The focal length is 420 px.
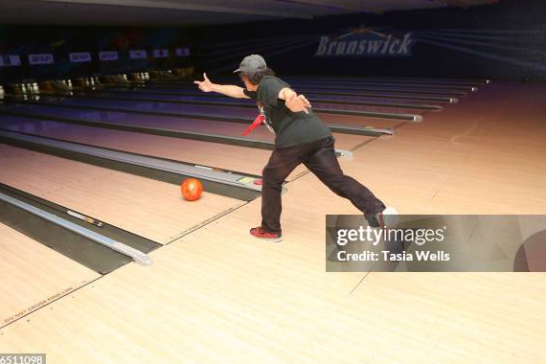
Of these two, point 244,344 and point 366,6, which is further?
point 366,6

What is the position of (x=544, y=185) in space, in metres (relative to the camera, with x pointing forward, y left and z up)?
(3.06, -2.00, -0.02)

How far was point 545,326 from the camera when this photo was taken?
1606 millimetres

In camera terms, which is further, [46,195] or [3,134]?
[3,134]

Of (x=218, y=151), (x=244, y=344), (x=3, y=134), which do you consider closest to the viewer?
(x=244, y=344)

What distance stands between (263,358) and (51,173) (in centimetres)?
319

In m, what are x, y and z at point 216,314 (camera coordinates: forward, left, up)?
(1.78, 0.24, -0.57)

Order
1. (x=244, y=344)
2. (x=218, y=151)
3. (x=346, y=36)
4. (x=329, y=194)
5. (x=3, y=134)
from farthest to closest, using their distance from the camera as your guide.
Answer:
(x=346, y=36), (x=3, y=134), (x=218, y=151), (x=329, y=194), (x=244, y=344)

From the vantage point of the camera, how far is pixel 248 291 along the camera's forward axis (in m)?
1.94

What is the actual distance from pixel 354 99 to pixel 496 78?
4.73 metres

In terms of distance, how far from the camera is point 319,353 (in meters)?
1.53

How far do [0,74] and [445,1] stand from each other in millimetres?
11065

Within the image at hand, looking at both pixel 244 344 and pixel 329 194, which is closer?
pixel 244 344

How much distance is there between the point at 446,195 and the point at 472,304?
1286 millimetres

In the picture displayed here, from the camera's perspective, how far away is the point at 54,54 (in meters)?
11.8

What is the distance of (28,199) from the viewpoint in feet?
10.6

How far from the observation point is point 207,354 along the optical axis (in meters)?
1.55

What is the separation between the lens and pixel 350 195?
224cm

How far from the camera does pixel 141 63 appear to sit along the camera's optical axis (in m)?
14.0

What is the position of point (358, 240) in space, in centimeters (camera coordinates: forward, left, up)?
(237, -49, -33)

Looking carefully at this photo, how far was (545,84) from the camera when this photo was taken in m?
9.14

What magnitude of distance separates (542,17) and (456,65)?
205 cm

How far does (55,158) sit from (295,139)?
3.39 m
